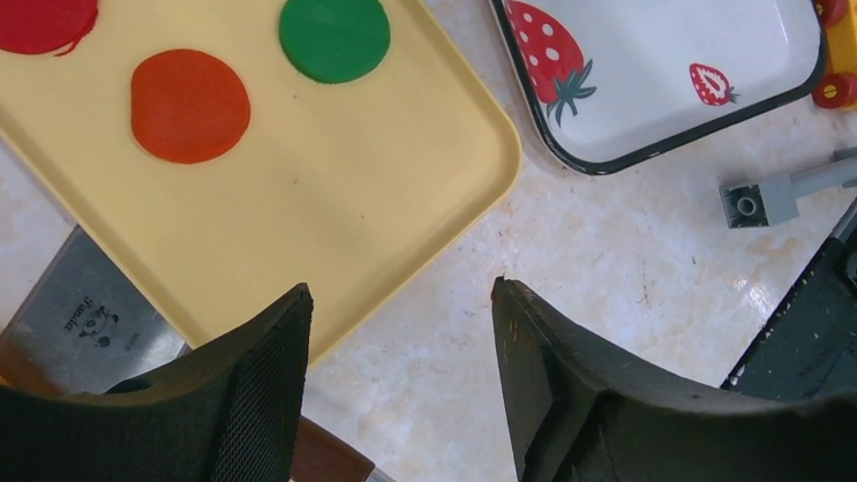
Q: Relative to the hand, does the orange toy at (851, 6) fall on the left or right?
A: Looks like right.
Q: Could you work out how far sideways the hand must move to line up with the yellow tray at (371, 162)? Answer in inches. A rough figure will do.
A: I'd say 1 inch to the left.
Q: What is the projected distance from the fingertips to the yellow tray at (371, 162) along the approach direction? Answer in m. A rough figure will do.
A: 0.14 metres forward.
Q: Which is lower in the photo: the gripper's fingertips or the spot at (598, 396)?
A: In the photo, the spot at (598, 396) appears lower than the gripper's fingertips.
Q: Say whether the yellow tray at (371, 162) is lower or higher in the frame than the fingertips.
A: The yellow tray at (371, 162) is higher in the frame.
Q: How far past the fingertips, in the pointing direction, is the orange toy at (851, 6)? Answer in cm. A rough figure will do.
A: 29 centimetres more.
